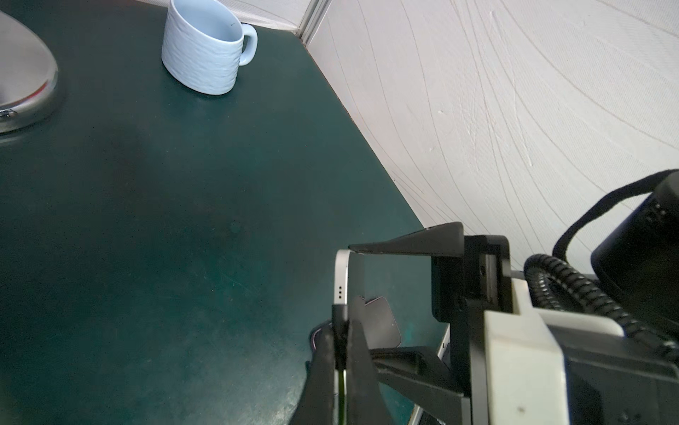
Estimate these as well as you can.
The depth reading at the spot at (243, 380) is 24.6 cm.
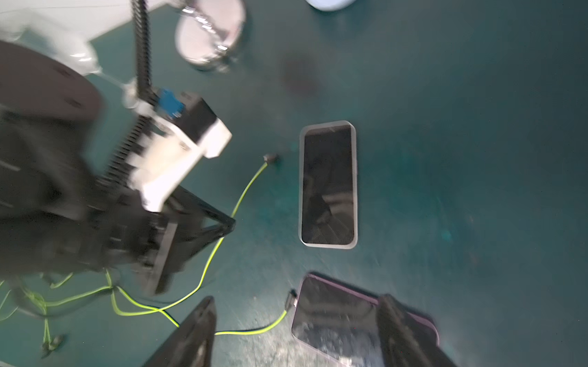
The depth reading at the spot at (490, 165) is 25.0 cm.
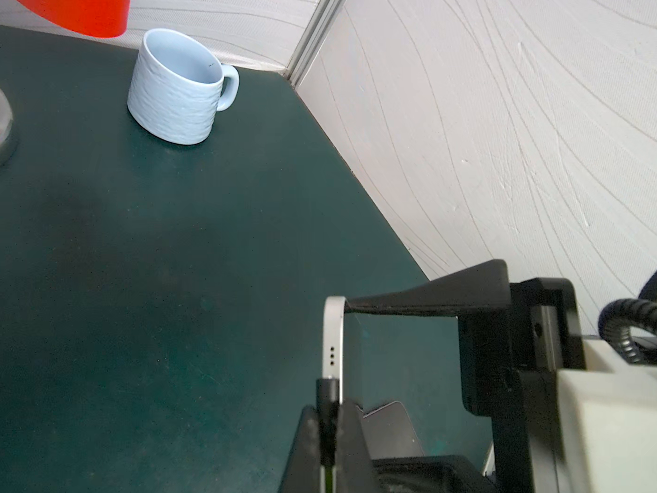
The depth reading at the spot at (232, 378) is 29.4 cm.
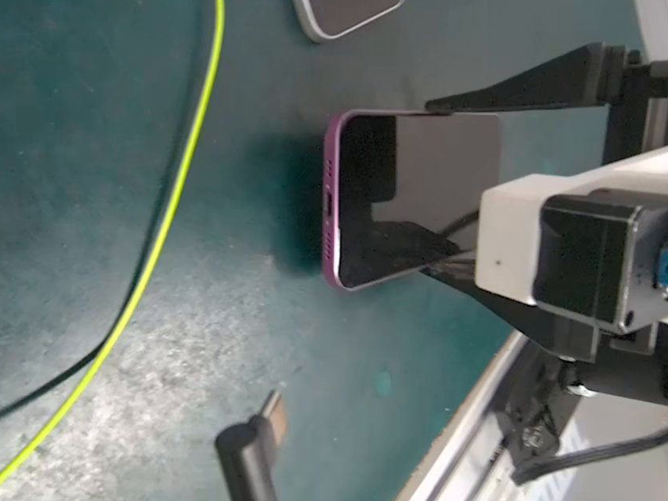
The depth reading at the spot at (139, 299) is 18.7 cm.
